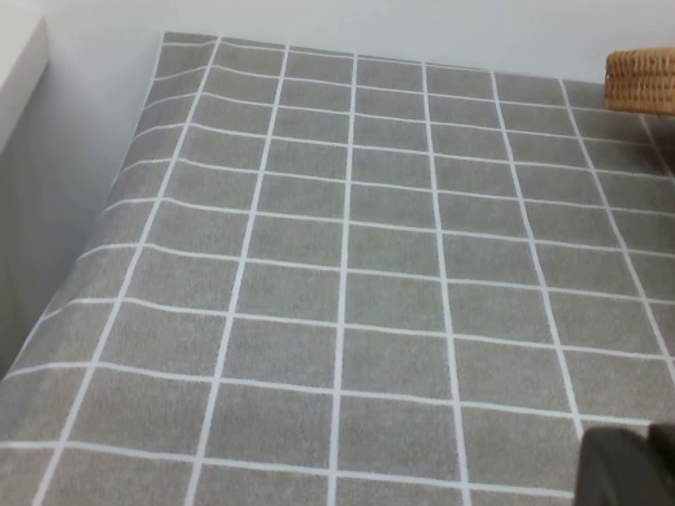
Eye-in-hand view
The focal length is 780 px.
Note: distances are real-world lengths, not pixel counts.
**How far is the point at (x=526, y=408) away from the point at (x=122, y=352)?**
18.8 centimetres

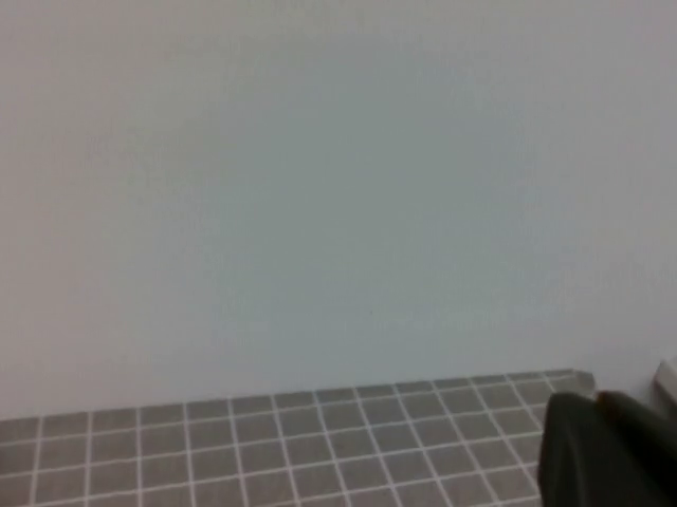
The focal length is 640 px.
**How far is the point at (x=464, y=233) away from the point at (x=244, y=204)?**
23.7 centimetres

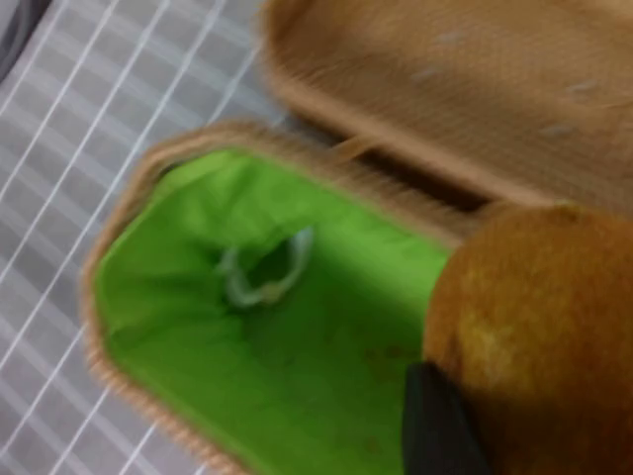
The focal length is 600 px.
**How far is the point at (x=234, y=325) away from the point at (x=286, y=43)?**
19.8 centimetres

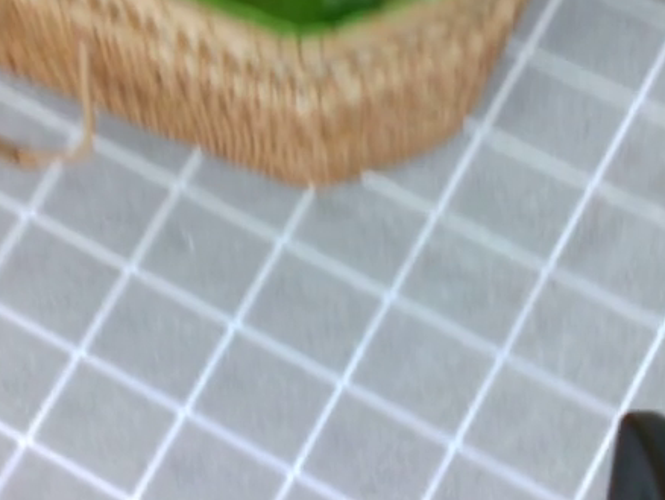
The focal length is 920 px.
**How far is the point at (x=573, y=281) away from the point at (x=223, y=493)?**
15.9 centimetres

